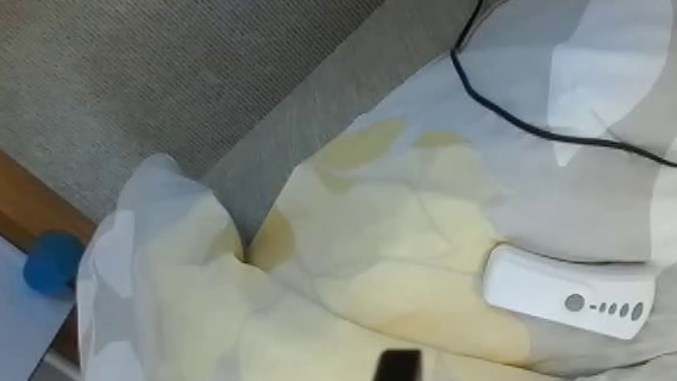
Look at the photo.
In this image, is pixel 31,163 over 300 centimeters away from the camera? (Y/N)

N.

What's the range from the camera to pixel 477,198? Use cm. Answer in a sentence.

Measured from the camera, pixel 477,198 is 63.6 centimeters away.

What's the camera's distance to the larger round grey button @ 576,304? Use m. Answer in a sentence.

Looking through the camera, the larger round grey button @ 576,304 is about 0.638 meters away.

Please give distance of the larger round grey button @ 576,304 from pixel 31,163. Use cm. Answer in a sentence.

Pixel 31,163 lies at a distance from the larger round grey button @ 576,304 of about 100.9 centimeters.

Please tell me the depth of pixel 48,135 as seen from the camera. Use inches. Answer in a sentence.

From where the picture was taken, pixel 48,135 is about 55.1 inches away.

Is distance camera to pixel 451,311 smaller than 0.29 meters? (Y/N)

N.

